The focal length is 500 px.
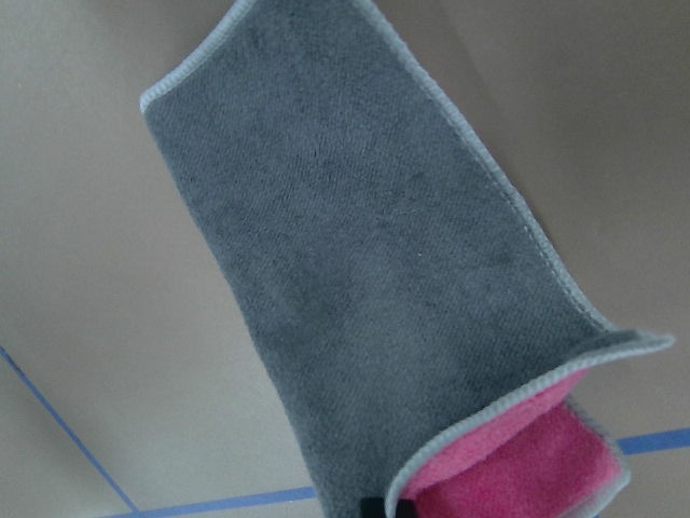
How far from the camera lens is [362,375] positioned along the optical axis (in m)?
0.21

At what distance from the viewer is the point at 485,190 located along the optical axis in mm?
201

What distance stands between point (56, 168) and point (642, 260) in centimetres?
31.7

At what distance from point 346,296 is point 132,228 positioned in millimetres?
156

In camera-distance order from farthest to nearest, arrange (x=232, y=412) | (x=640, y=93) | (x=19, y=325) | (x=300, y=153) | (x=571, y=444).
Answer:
(x=19, y=325), (x=232, y=412), (x=300, y=153), (x=571, y=444), (x=640, y=93)

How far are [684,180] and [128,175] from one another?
0.27 meters

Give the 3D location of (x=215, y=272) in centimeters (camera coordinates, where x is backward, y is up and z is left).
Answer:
(-28.8, -0.9, 7.5)

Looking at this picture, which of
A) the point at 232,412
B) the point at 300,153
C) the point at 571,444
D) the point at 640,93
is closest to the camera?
the point at 640,93

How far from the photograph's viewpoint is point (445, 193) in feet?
0.67

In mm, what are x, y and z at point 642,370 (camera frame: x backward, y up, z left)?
(-215, -49, -129)

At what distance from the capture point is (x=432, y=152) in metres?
0.20

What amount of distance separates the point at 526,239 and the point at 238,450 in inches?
10.27

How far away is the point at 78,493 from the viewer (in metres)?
0.49

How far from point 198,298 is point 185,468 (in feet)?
0.57

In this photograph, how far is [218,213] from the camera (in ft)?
0.79

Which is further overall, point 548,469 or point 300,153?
point 300,153

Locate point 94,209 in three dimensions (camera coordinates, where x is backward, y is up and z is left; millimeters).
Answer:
(-306, 29, 155)

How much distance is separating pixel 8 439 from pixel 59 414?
120mm

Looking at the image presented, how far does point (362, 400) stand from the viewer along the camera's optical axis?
8.22 inches

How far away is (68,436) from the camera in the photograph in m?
0.44

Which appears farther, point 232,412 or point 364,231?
point 232,412

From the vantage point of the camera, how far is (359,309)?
0.22 metres

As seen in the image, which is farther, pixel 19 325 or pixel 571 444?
pixel 19 325
